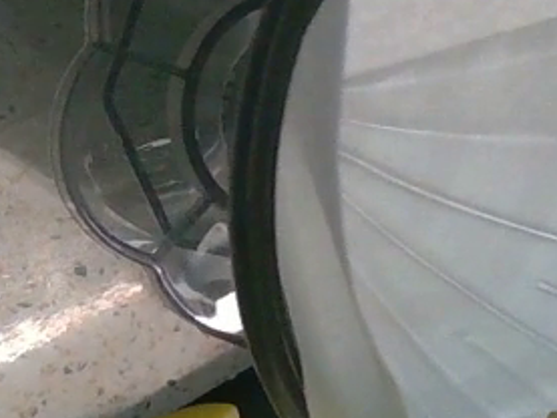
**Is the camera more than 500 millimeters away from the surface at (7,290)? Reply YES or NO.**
NO

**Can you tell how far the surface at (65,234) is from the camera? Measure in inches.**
That's 9.9 inches.

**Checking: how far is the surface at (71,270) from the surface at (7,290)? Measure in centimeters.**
Estimated: 1.9 centimeters.

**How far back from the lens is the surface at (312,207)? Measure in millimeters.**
83 millimeters or so.

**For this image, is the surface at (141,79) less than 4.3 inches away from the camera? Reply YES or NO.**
NO

